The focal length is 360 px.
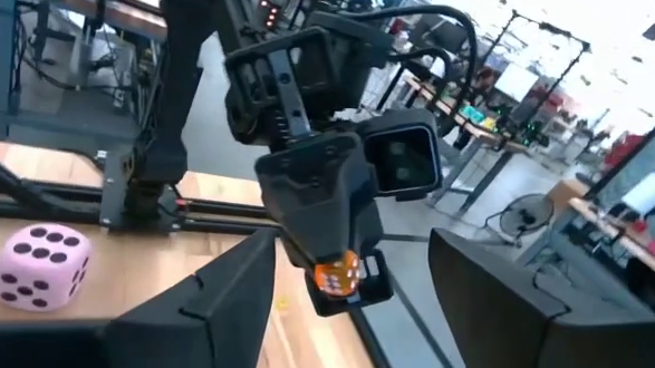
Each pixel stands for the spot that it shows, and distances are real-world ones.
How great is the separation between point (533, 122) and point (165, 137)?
4034mm

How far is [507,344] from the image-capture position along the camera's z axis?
7.1cm

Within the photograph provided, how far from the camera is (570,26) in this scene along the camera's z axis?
395.2 cm

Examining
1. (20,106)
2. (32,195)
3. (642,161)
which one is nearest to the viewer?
(32,195)

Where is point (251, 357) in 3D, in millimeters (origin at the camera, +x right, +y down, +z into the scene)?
(-18, 40, 83)

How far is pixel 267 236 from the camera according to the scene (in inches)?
3.87

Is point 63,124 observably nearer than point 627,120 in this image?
Yes

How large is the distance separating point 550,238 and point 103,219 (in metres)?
3.203

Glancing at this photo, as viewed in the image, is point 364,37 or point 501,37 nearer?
point 364,37

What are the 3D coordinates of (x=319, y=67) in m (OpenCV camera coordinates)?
(-0.005, -0.070, 0.216)

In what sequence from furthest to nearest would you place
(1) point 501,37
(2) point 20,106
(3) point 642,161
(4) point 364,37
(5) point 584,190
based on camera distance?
(1) point 501,37 > (5) point 584,190 > (3) point 642,161 > (2) point 20,106 > (4) point 364,37

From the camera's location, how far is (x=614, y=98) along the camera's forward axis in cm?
405.1

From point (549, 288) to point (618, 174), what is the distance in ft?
13.982

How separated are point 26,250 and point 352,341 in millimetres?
497

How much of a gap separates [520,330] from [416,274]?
2.703 meters

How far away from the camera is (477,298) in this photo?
3.19 inches

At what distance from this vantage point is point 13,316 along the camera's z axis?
0.427m

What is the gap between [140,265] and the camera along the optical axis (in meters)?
0.565

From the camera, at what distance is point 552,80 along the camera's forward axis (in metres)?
3.625

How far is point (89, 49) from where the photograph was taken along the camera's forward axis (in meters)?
2.383

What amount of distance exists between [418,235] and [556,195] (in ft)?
5.360

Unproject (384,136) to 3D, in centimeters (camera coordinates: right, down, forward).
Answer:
(3.6, -3.0, 22.9)

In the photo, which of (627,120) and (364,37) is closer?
(364,37)
